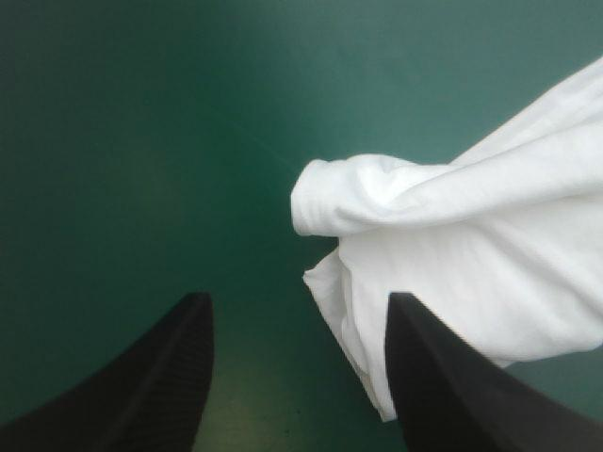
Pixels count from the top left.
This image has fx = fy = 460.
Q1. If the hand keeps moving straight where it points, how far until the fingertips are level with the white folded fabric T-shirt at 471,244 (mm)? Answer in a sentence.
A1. For the fingertips to be even with the white folded fabric T-shirt at 471,244, the arm must advance 138 millimeters.

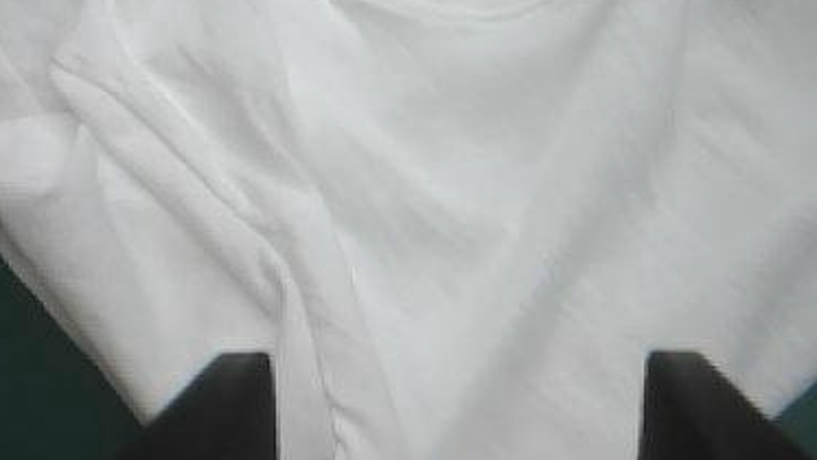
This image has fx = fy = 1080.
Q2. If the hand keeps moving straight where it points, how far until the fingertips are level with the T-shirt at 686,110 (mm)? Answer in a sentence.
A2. For the fingertips to be even with the T-shirt at 686,110, the arm must advance 270 millimeters.

